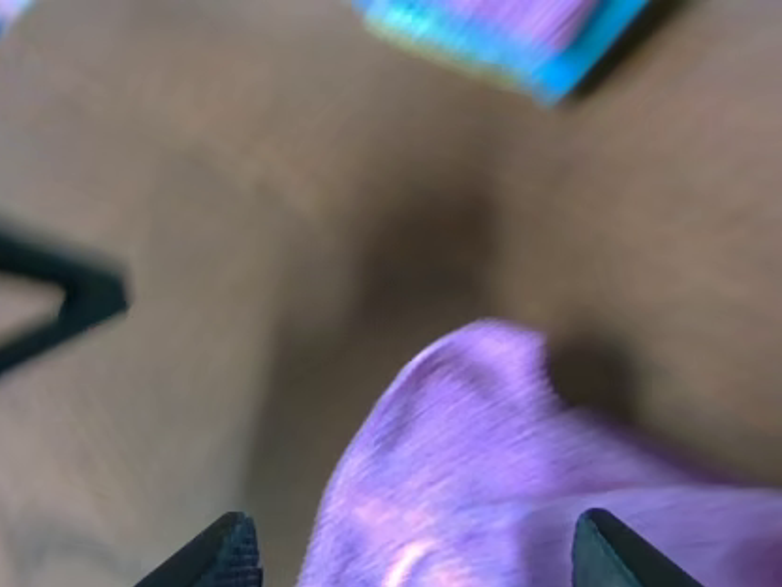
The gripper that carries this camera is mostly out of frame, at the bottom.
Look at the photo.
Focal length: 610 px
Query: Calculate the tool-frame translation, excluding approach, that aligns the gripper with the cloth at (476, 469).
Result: 2.0 cm to the right and 3.7 cm down
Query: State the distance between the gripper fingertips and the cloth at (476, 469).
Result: 8.5 cm
